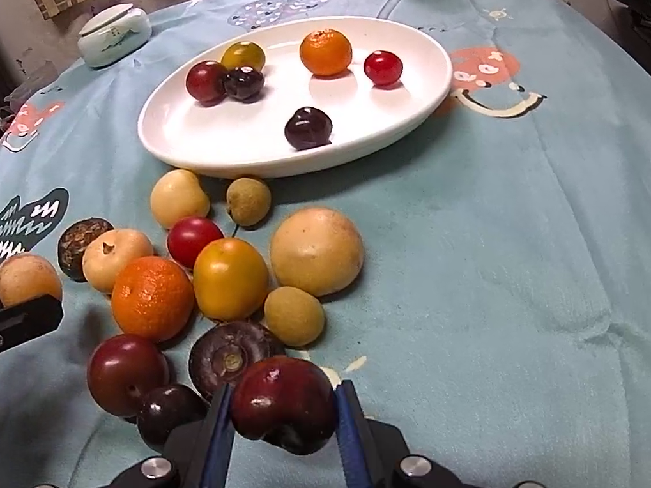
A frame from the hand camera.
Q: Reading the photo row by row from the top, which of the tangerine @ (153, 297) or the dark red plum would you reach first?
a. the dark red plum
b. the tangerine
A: b.
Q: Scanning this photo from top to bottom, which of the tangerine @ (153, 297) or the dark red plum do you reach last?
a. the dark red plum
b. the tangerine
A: a.
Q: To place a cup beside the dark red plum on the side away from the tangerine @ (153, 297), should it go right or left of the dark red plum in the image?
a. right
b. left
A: a.
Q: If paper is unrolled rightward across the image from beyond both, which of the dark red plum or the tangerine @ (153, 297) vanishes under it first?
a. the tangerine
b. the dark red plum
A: a.
